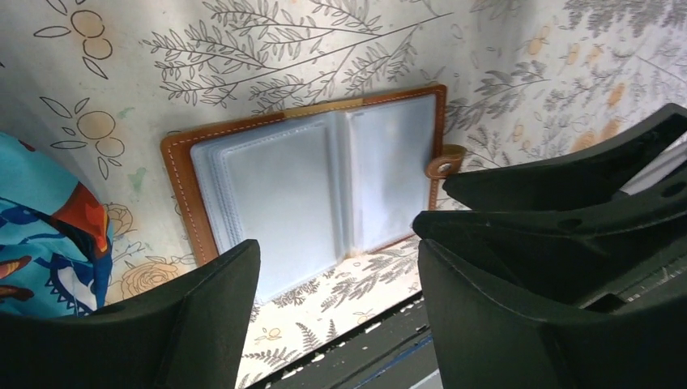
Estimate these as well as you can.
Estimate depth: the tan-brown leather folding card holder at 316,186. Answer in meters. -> roughly 0.190 meters
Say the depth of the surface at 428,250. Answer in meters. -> roughly 0.131 meters
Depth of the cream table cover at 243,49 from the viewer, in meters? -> roughly 0.152 meters
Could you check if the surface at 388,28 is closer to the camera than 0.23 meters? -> yep
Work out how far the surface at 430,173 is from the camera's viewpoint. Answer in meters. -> roughly 0.225 meters
